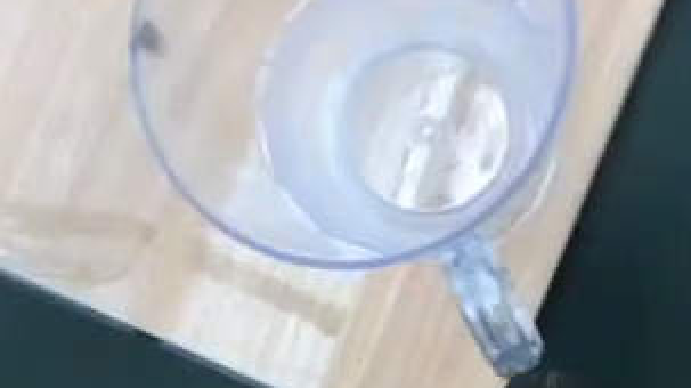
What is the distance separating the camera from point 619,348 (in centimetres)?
21.3

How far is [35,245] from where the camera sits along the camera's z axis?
235 millimetres

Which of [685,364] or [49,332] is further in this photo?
[49,332]

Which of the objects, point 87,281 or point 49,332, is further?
point 49,332

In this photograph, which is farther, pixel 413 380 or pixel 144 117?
pixel 144 117

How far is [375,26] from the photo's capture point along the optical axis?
0.701 feet

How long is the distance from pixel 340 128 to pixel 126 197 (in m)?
0.066

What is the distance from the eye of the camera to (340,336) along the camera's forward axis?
0.201m

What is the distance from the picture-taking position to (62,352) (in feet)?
0.871

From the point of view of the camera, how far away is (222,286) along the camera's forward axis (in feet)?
0.706

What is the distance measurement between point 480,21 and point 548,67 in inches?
0.90

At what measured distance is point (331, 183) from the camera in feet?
0.693

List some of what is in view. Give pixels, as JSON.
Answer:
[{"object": "clear glass cup", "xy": [363, 71]}]

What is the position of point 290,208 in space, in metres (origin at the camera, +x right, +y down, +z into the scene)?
(-0.014, 0.005, 0.214)

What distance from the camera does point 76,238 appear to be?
0.231 m

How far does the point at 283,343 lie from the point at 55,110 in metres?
0.098

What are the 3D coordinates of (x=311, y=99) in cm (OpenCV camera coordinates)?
(-0.8, -2.6, 21.6)
